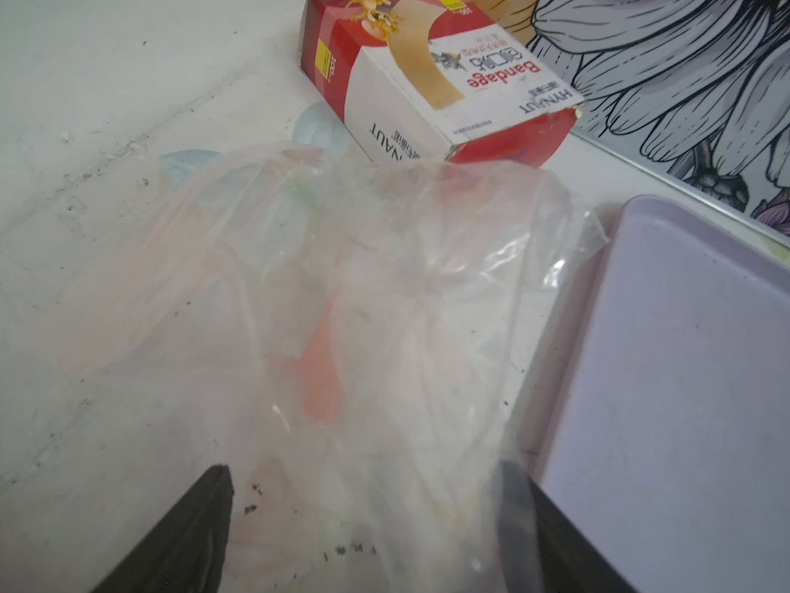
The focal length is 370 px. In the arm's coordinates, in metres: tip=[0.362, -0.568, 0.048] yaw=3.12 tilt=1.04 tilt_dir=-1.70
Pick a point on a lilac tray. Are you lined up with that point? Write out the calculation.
Lilac tray: at (723, 456)
Going straight down, the gripper lands at: (346, 496)
Gap right in the image: about 0.161 m
Gap up in the image: about 0.015 m
Image right, in the arm's axes = (cos(yaw), sin(yaw)) = (cos(3.12), sin(3.12)) = (-1.000, 0.022)
Image up, in the arm's axes = (-sin(yaw), cos(yaw)) = (-0.022, -1.000)
Move = gap right * image right + gap up * image up = 0.161 * (-1.000, 0.022) + 0.015 * (-0.022, -1.000) = (-0.161, -0.011) m
Goal = tip + move = (0.362, -0.568) + (-0.161, -0.011) = (0.201, -0.579) m
Distance to move = sqrt((-0.161)^2 + (-0.011)^2) = 0.161 m
Lined up (within 0.02 m)? 0.161 >= 0.02, so no
